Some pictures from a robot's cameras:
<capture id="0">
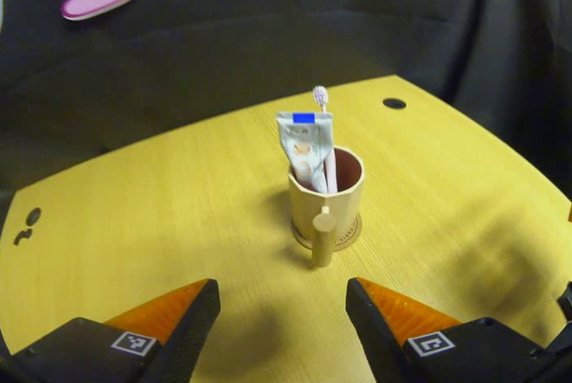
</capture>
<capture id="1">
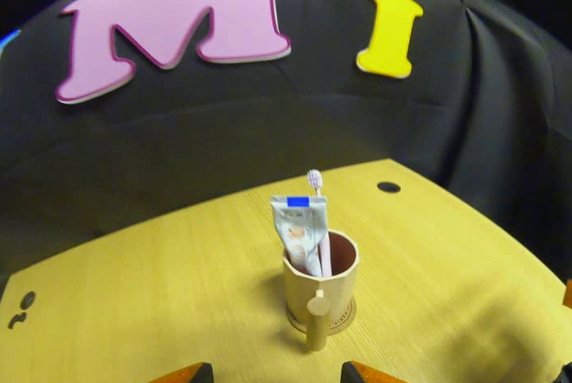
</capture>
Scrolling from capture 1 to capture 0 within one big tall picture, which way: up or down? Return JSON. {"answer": "down"}
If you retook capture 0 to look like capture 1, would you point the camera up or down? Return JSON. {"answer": "up"}
